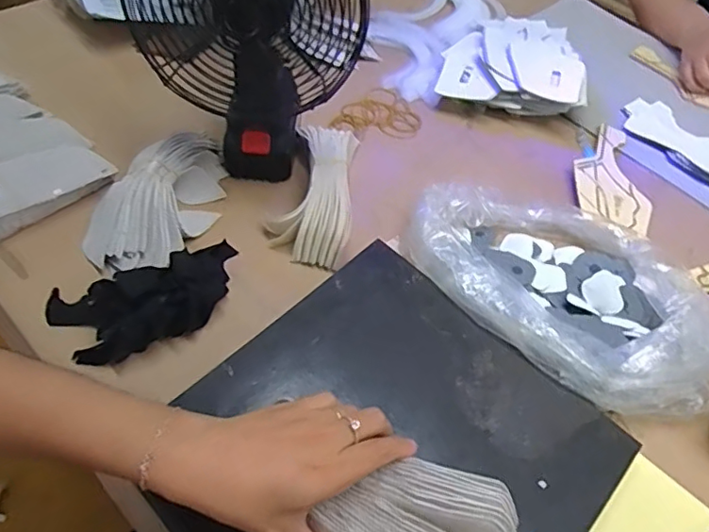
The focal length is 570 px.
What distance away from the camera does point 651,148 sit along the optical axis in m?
0.738

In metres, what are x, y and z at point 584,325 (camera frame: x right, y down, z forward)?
(0.214, 0.056, 0.529)

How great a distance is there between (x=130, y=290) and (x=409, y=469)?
0.288 meters

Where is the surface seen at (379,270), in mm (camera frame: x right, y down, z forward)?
(24, 4, 552)

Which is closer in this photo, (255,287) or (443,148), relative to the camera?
(255,287)

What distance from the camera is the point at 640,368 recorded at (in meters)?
0.481

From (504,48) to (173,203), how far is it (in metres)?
0.483

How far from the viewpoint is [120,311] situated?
488mm

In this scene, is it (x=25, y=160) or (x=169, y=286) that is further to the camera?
(x=25, y=160)

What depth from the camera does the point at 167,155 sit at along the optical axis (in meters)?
0.587

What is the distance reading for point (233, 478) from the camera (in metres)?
0.330

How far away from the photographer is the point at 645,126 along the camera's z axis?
2.500ft

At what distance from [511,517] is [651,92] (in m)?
0.673

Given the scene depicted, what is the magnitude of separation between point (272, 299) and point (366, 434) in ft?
0.658

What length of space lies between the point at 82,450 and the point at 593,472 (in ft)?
1.220

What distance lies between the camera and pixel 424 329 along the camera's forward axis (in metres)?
0.515

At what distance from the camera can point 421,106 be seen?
0.759 m

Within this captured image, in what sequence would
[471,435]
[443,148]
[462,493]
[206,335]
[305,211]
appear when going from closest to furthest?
[462,493]
[471,435]
[206,335]
[305,211]
[443,148]

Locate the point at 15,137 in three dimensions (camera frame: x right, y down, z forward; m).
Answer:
(-0.347, -0.132, 0.583)

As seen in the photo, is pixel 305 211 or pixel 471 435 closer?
pixel 471 435

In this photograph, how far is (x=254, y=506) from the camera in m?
0.334

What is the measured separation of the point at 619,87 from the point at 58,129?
0.724 meters

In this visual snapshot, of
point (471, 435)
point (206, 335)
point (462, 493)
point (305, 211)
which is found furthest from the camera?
point (305, 211)
